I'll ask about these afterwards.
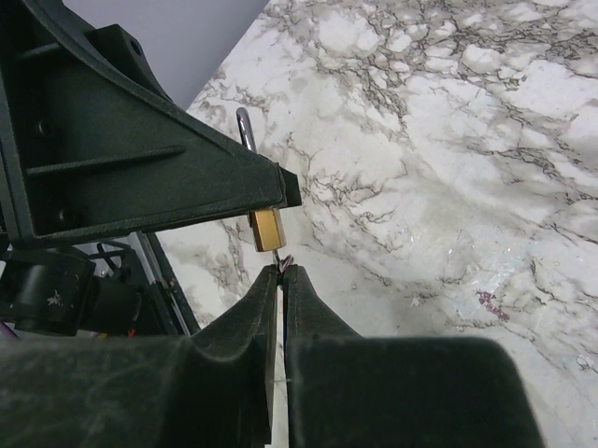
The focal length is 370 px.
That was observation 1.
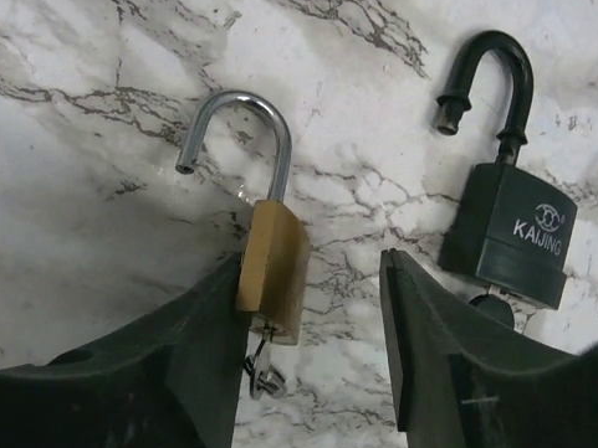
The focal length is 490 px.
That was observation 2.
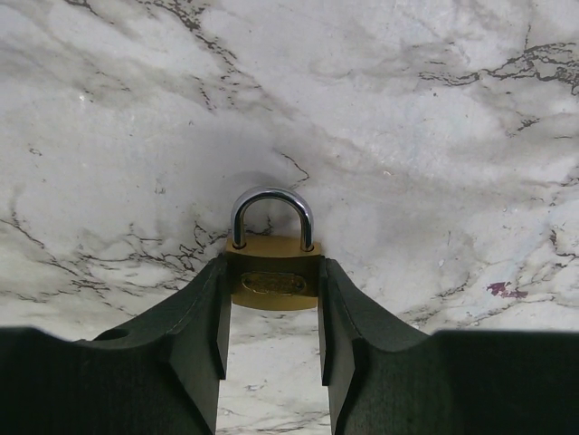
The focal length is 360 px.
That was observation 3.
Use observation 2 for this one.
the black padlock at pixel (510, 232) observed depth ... 18.8 centimetres
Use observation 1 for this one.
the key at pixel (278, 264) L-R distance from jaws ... Left by 0.3 centimetres
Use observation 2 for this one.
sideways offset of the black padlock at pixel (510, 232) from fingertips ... Right by 7.3 centimetres
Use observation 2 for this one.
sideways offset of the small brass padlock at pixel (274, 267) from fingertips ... Left by 1.0 centimetres
